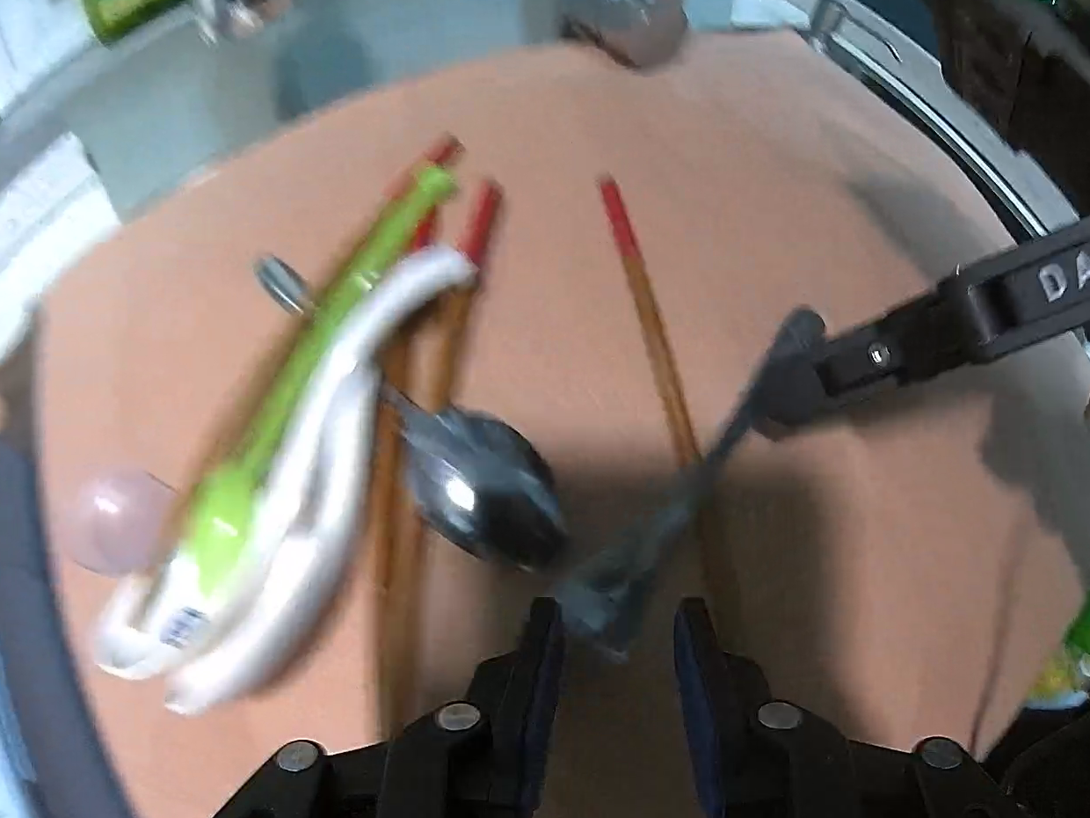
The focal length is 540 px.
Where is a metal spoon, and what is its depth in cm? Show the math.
Pixel: (479, 483)
Opposite edges: (453, 542), (488, 416)
Size in pixels = √((488 − 453)² + (542 − 416)²) = 131 px
True size ≈ 3.7 cm
Depth = focal length × true size ÷ size in pixels = 540 × 3.7 ÷ 131 = 15.3 cm
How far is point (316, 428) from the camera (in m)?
0.138
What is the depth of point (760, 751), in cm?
7.2
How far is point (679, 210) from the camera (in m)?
0.207
